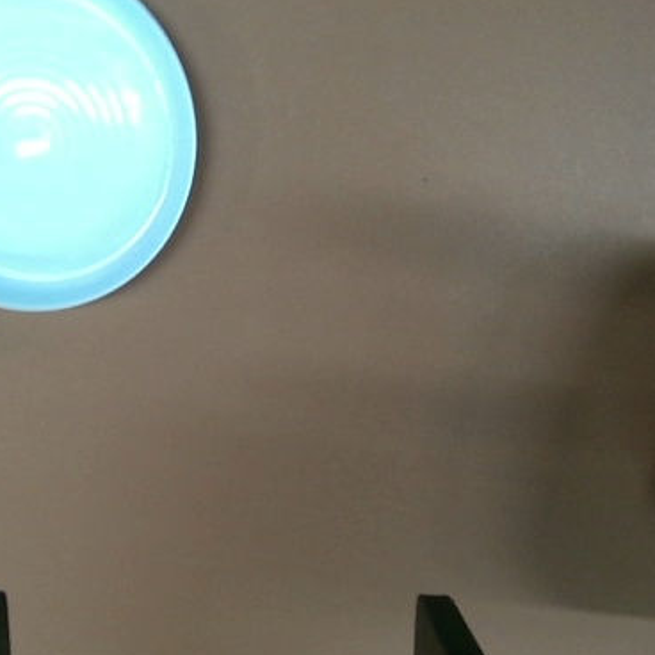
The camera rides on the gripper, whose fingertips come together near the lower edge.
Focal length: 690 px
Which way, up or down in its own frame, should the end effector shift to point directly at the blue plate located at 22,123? Move up.
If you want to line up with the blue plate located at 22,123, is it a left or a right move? For the blue plate located at 22,123, it's left.
